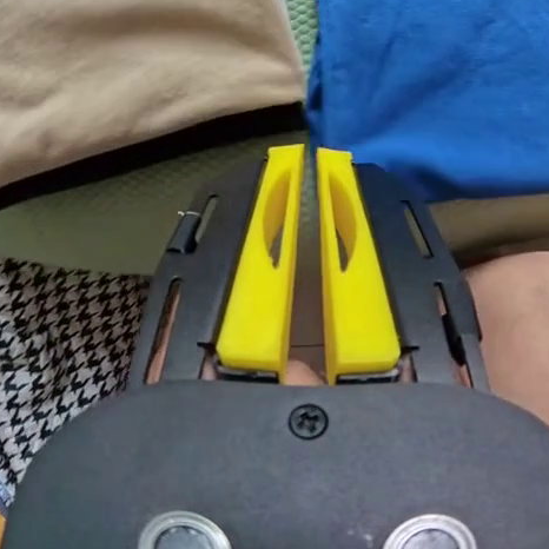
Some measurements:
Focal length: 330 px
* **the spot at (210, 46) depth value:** 14.6 cm.
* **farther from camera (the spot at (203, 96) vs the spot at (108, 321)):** The spot at (108, 321).
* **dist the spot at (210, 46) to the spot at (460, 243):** 23.4 cm.
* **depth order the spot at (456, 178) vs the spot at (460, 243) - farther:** The spot at (460, 243).
